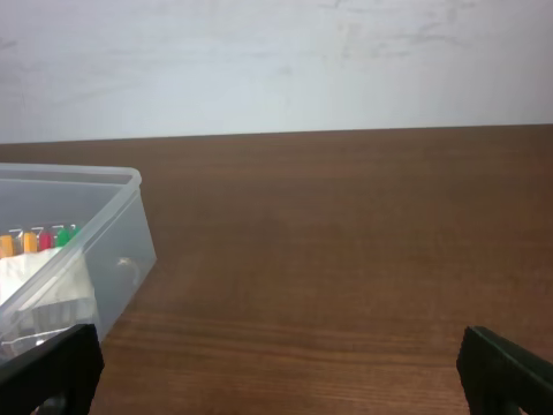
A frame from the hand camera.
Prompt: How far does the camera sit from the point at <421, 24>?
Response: 51.3 cm.

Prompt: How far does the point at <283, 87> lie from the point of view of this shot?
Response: 58.8 cm.

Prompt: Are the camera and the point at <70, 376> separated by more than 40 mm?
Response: Yes.

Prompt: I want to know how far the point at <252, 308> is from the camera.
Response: 31.9 cm.

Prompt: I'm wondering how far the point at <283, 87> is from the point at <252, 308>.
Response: 38.6 cm.

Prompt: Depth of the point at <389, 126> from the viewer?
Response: 60.0 cm.

